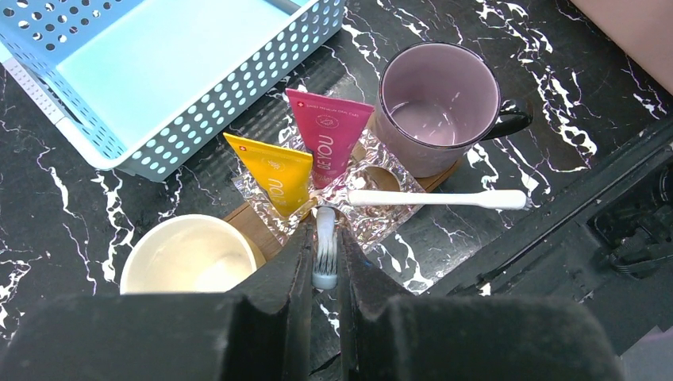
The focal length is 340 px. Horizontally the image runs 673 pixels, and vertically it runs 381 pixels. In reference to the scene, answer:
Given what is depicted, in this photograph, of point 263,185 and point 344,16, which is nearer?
point 263,185

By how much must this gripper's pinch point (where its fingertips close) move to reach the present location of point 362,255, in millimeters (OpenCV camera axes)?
(13, 2, -40)

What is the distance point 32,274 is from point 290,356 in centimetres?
38.6

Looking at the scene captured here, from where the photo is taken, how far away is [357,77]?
380 mm

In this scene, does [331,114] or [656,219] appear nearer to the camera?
[331,114]

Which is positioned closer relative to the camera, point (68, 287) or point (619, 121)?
point (68, 287)

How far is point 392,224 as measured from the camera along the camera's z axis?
236mm

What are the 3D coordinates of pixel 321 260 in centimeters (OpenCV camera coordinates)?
(-0.3, 2.5, 12.6)

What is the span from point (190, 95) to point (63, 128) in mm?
128

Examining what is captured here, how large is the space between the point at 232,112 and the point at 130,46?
15.8cm

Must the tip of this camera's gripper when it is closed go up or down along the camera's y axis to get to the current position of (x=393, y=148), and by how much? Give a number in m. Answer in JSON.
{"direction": "up", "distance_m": 0.053}

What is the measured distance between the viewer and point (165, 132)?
0.943 feet

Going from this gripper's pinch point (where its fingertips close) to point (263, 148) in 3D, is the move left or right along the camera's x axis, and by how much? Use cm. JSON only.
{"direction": "left", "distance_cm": 3.1}

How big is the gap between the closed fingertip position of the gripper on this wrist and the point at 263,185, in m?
0.081

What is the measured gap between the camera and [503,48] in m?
0.390

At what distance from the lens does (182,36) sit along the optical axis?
1.275 feet

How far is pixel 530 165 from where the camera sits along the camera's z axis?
1.169 feet

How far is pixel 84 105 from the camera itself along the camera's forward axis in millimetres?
355

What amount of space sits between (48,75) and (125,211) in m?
0.154

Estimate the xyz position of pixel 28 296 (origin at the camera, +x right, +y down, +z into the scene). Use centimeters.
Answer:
(-28.7, 9.8, 32.3)

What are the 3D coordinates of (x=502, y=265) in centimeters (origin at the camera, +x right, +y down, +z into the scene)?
(16.9, 7.0, 33.5)

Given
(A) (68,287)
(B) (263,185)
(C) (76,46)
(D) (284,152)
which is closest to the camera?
(D) (284,152)

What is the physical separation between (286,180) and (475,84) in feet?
0.563

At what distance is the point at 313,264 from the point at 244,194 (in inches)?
4.88

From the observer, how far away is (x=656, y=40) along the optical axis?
34.7 centimetres

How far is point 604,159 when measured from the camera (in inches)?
14.13

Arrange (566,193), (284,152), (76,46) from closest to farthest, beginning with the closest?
(284,152), (566,193), (76,46)
